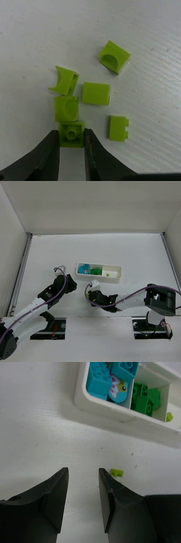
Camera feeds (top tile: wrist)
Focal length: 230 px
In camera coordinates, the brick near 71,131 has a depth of 14.3 cm.
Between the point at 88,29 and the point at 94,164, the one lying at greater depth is the point at 88,29.
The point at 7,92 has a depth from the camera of 16.0 cm.
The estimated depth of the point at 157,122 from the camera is 14.5 cm.
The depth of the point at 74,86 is 14.9 cm.
